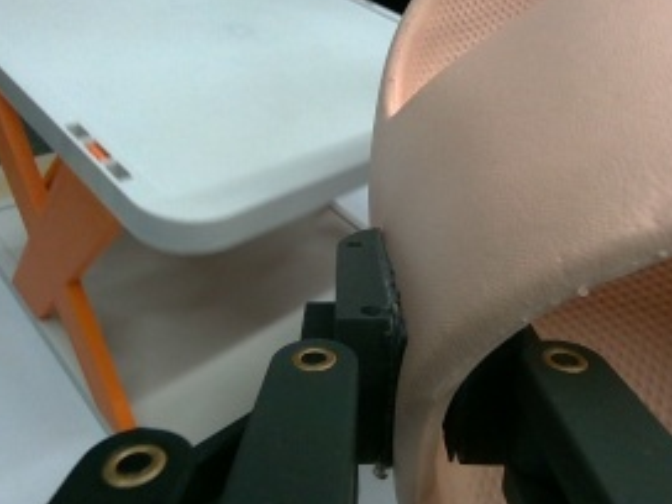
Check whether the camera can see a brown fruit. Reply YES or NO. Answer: NO
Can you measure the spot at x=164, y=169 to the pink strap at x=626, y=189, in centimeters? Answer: 14.7
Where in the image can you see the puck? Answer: no puck in this image
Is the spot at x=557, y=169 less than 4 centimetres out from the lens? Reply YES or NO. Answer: NO
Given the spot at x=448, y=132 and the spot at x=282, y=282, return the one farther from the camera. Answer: spot at x=282, y=282
